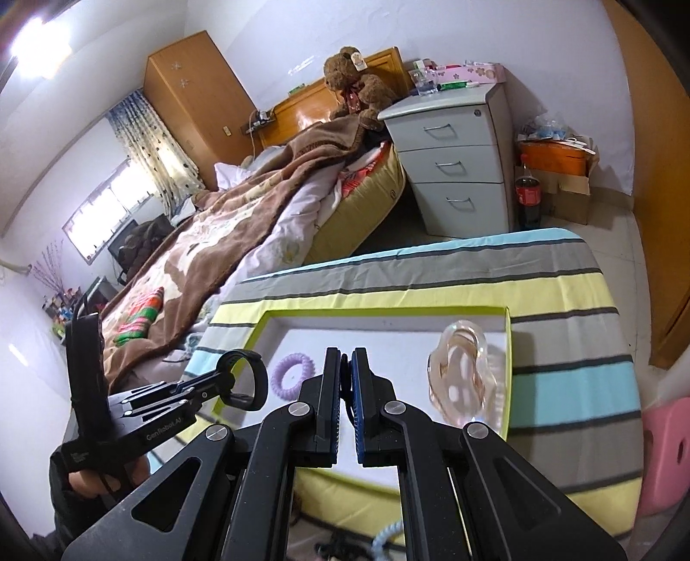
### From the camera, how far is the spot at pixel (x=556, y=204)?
Roughly 76.0 centimetres

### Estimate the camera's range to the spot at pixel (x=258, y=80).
Roughly 153.0 centimetres

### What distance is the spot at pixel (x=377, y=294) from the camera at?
Roughly 31.1 centimetres

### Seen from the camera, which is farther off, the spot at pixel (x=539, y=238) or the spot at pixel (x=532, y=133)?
The spot at pixel (x=532, y=133)

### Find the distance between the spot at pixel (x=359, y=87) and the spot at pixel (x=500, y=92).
Roughly 57.9 centimetres

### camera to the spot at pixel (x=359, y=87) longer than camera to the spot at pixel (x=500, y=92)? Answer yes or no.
Yes

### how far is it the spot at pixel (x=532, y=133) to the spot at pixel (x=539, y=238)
Roughly 94.8 centimetres

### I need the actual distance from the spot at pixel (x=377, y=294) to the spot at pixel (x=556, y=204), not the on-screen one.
Roughly 98.3 centimetres

